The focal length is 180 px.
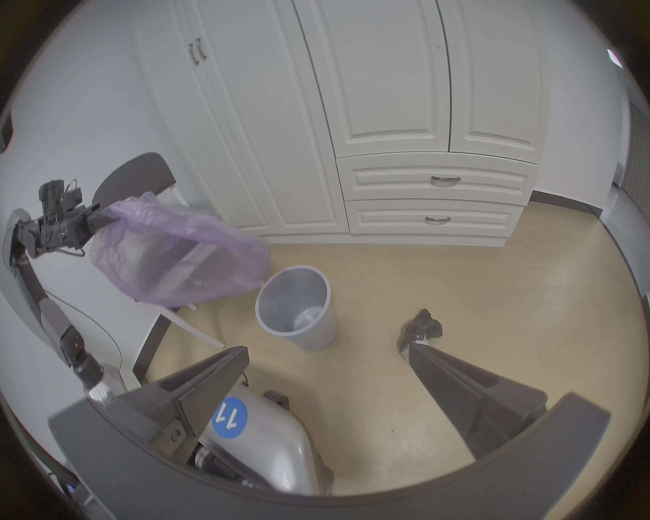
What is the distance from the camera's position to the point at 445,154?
0.46 meters

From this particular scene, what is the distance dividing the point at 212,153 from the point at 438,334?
1183 millimetres

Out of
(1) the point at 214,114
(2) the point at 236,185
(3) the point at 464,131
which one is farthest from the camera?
(2) the point at 236,185

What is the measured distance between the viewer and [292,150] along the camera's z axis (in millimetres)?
602

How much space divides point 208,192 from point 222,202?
10.2 centimetres

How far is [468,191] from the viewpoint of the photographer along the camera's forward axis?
0.52 metres

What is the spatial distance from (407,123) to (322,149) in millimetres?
304

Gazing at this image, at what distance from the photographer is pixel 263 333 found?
683 mm

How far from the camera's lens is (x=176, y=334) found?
769 mm

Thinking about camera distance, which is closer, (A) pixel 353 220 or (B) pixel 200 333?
(B) pixel 200 333

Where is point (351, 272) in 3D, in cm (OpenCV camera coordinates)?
(12.4, 5.2, 79.8)

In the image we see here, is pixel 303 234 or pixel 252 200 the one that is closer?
pixel 252 200

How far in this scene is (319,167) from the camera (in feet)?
2.08

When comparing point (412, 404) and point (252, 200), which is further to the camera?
point (252, 200)

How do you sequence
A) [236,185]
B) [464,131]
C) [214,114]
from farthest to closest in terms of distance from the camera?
[236,185], [214,114], [464,131]

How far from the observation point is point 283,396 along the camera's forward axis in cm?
43.4

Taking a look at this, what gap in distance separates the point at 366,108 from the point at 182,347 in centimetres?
130.6

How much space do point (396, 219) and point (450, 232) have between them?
0.853ft

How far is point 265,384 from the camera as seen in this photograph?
0.54 metres

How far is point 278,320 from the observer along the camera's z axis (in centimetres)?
57.5

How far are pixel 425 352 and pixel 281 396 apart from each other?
52.6 cm

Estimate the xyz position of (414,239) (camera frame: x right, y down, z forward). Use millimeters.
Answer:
(431, -100, 788)

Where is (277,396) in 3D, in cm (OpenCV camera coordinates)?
(-13.6, 39.2, 41.8)
